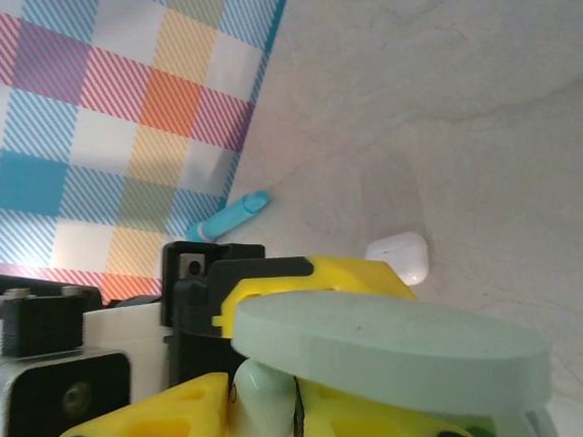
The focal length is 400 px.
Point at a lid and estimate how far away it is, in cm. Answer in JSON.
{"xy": [426, 357], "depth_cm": 5.4}
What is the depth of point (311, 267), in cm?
11.4
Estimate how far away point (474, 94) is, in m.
0.32
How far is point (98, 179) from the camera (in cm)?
62.9
